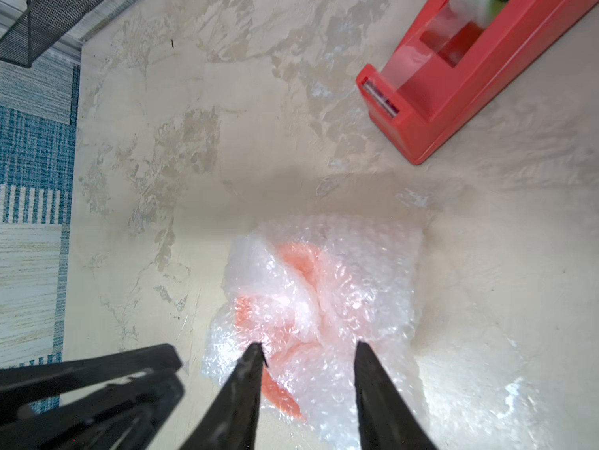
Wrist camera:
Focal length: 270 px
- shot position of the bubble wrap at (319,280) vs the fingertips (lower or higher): Higher.
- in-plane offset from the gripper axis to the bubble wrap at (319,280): Right: 6 millimetres, then down: 34 millimetres.
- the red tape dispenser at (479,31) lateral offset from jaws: Right: 97 millimetres.
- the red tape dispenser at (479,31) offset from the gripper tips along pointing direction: 116 millimetres.
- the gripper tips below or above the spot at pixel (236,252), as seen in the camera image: Below.
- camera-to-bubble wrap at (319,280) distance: 183 millimetres.
